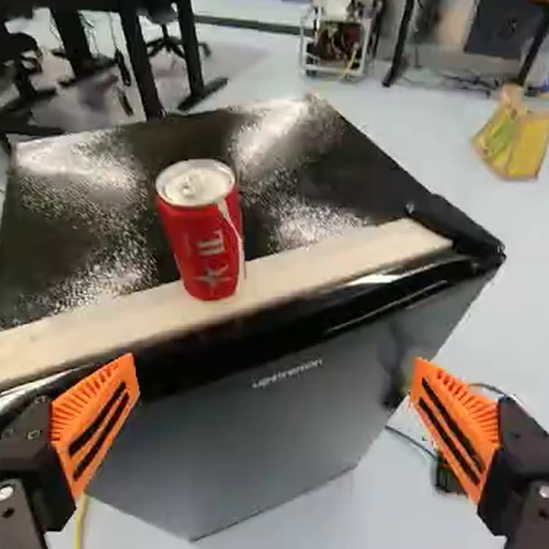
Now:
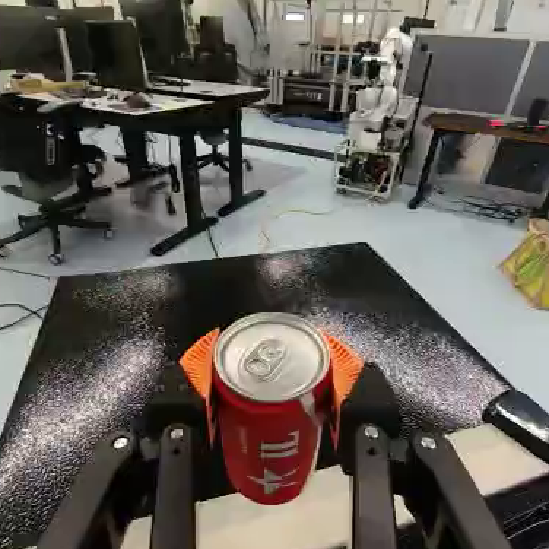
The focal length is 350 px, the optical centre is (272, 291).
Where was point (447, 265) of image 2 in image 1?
[419, 143]
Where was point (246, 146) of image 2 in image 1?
[200, 25]
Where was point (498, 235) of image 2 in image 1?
[473, 108]
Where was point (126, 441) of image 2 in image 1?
moved
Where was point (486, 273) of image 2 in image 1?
[457, 148]
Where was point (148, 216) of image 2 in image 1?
[102, 118]
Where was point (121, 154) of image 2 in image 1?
[59, 47]
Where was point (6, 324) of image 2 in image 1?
out of view
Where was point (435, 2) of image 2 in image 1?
out of view
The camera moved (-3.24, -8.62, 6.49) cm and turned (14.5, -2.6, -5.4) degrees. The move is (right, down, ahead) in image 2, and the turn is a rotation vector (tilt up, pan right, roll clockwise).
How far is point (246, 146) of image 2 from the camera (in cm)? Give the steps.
In image 1: (200, 25)
Lens distortion: small
Corrected for the turn = (200, 25) rotated by (-14.5, 2.6, 5.4) degrees = (243, 142)
Shift in y = 142 − 146 = -4 px, too small to triangulate
Estimated depth ≈ 426.7 cm
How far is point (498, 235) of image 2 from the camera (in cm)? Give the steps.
In image 1: (473, 108)
Lens distortion: small
Corrected for the turn = (473, 108) rotated by (-14.5, 2.6, 5.4) degrees = (488, 225)
Shift in x = 488 − 498 = -10 px
Pixels from centre = 488 − 272 = 216 px
Depth = (focal length × move right − pixels from centre × move ahead) / shift = (350 × (-3.24) − 216 × 6.49) / (-10) = (-1134 − 1401.84) / (-10) = -2535.84 / (-10) = 253.6 cm
